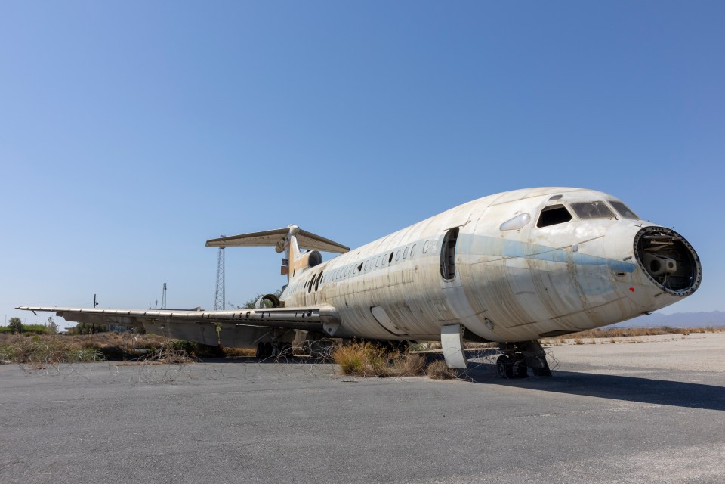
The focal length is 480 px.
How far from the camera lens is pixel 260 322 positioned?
17703mm

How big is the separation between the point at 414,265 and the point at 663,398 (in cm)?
556

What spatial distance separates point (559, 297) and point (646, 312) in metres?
1.27

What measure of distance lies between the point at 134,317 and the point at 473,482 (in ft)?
62.5

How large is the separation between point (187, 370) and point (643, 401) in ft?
36.0

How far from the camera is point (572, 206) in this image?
28.0 feet

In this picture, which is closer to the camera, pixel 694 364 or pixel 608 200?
pixel 608 200

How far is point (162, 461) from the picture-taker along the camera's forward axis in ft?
13.6

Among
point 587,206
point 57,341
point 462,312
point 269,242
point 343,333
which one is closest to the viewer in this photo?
point 587,206

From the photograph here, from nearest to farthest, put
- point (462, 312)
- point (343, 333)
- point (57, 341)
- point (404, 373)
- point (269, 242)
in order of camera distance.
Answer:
1. point (462, 312)
2. point (404, 373)
3. point (343, 333)
4. point (57, 341)
5. point (269, 242)

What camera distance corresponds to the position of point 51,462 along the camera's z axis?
13.5 ft

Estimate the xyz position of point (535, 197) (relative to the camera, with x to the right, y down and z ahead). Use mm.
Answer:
(3360, -875, 9344)

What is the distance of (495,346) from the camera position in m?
28.3

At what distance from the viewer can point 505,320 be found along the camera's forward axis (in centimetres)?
930

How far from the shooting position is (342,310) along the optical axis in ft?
50.3

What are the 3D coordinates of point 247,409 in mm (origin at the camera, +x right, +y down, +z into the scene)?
(-1609, 2336, 6703)

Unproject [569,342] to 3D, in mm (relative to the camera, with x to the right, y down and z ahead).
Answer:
(13538, 6584, 31344)

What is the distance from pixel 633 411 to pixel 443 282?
4.48m

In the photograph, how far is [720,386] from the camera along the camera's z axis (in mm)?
8836

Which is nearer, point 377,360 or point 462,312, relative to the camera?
point 462,312

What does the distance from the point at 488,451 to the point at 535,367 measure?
708 cm

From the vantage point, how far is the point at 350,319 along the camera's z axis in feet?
49.6

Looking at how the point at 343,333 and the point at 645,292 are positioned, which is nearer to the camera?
the point at 645,292
